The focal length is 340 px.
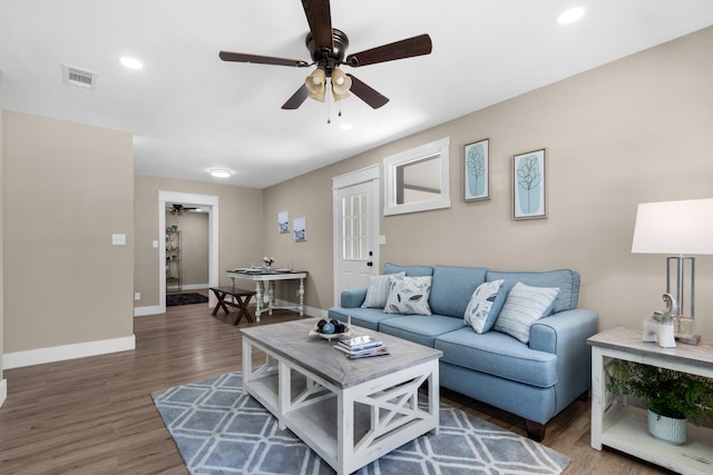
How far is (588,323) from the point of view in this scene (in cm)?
230

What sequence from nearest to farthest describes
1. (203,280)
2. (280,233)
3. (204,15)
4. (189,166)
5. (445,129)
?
(204,15) < (445,129) < (189,166) < (280,233) < (203,280)

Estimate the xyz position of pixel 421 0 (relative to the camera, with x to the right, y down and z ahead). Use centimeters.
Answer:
(35, -128, 182)

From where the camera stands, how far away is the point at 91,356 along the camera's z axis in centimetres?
349

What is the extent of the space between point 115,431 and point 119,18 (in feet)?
8.05

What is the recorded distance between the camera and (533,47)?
224 centimetres

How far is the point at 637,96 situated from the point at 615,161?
445mm

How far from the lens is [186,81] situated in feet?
8.72

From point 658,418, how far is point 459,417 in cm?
104

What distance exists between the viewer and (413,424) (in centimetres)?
192

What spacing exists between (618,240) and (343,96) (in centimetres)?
215

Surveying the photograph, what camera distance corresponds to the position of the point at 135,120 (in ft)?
11.3

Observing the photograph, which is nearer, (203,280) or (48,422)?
(48,422)

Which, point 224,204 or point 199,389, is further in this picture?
point 224,204

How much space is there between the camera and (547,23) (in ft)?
6.56

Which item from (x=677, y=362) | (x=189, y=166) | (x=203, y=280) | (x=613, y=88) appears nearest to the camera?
(x=677, y=362)

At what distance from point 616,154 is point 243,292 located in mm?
4744

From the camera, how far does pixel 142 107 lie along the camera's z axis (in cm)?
313

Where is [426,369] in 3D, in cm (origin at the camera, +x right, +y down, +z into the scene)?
(40, 77, 195)

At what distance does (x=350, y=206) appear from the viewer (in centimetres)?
482

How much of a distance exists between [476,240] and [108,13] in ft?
10.4

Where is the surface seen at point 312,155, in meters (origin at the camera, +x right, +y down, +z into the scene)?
(-0.62, -1.16, 4.75)

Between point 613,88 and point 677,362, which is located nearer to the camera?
point 677,362
